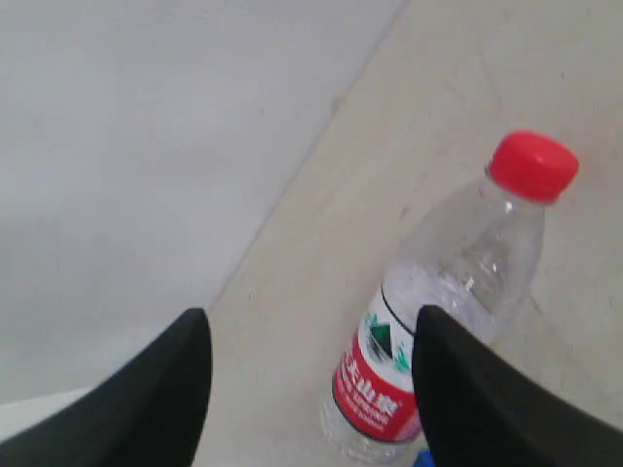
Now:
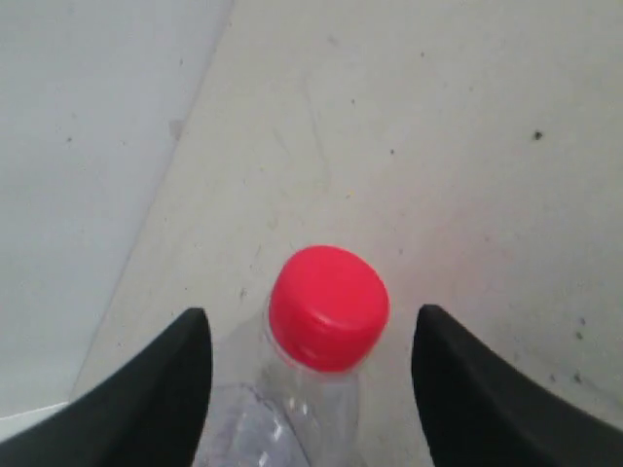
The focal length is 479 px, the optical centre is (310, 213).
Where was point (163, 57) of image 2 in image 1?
[341, 41]
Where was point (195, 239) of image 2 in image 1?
[350, 185]
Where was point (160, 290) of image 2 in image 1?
[304, 239]
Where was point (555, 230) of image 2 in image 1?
out of view
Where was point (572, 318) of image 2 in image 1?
out of view
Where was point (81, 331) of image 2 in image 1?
[204, 297]
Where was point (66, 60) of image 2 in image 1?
[280, 42]
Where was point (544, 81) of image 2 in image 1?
out of view
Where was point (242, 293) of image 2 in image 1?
[404, 212]
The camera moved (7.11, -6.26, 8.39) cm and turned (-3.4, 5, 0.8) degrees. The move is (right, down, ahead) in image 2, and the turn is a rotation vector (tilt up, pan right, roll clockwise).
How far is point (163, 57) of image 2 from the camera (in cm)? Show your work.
Same point in image 1: (341, 41)
Lens distortion: small
Corrected for the turn = (341, 41) rotated by (3.4, -5, -0.8) degrees = (297, 8)
Parallax in x = 297 - 163 = 134 px
Pixels from centre = 297 - 310 = -13 px
Depth = (focal length * move right - pixels from centre * move ahead) / parallax = (479 * 7.11 - (-13) * 8.39) / 134 = (3405.69 - (-109.07)) / 134 = 3514.76 / 134 = 26.2 cm
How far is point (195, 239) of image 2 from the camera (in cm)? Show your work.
Same point in image 1: (350, 185)
Lens distortion: small
Corrected for the turn = (350, 185) rotated by (3.4, -5, -0.8) degrees = (308, 156)
Parallax in x = 308 - 195 = 113 px
Pixels from centre = 308 - 310 = -2 px
Depth = (focal length * move right - pixels from centre * move ahead) / parallax = (479 * 7.11 - (-2) * 8.39) / 113 = (3405.69 - (-16.78)) / 113 = 3422.47 / 113 = 30.3 cm
